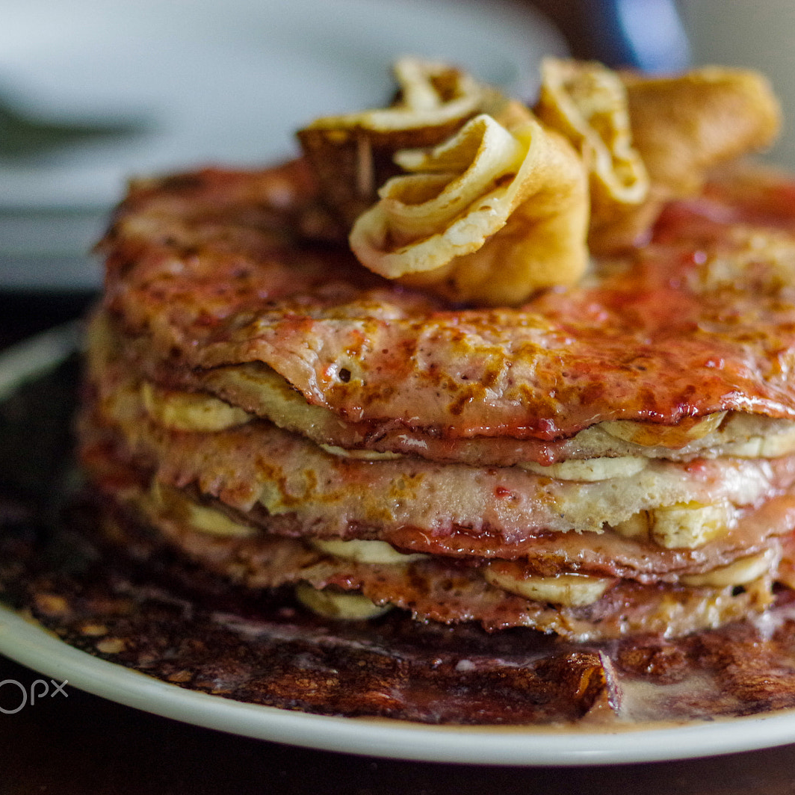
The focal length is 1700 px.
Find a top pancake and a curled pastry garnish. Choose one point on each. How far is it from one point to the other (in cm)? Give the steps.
Top pancake: pixel (544, 358), depth ≈ 33.7 cm
Curled pastry garnish: pixel (480, 215), depth ≈ 34.5 cm
Difference across the image ≈ 3.2 cm
Depth difference = 34.5 - 33.7 = 0.8 cm
Total distance = √(difference across the image² + depth difference²) = √(3.2² + 0.8²) = 3.3 cm
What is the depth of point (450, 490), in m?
0.342
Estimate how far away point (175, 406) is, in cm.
36.4
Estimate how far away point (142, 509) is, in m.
0.387
